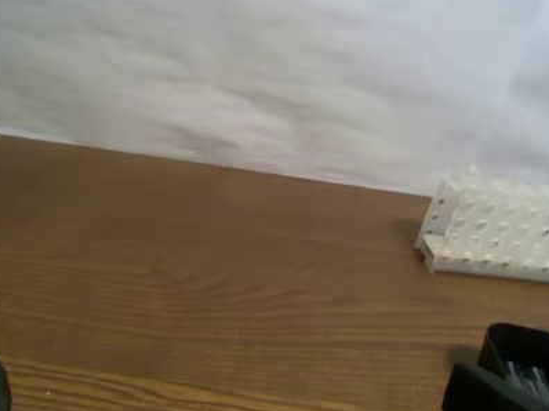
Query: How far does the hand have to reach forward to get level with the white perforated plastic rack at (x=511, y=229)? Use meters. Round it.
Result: 0.33 m forward.
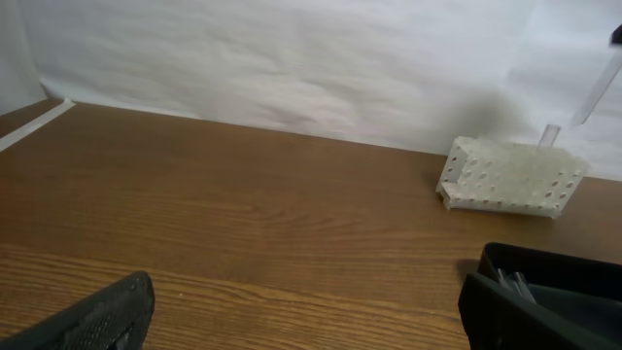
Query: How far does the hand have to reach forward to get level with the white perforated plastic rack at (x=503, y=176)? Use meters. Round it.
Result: 0.33 m forward.
